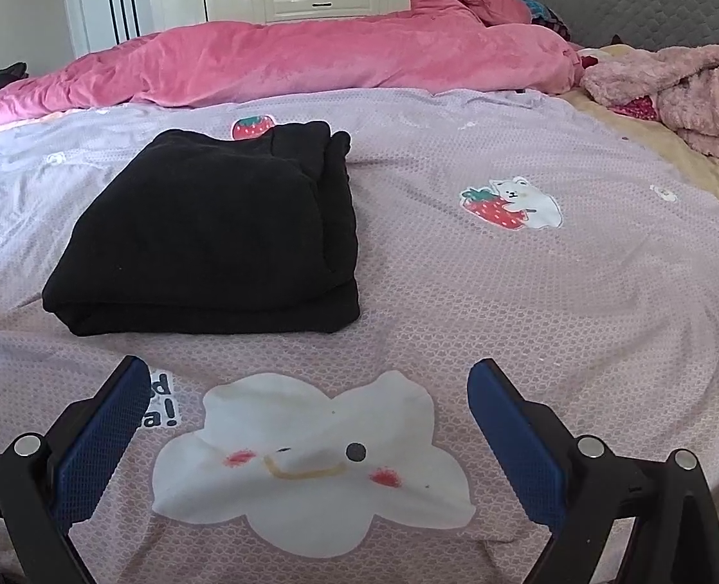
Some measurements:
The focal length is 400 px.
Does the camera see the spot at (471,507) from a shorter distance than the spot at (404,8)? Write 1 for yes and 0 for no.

1

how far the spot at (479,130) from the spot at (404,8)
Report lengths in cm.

About 253.5 cm

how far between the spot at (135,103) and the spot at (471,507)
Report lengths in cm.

About 77.4 cm

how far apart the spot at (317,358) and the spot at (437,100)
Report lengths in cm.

About 50.1 cm

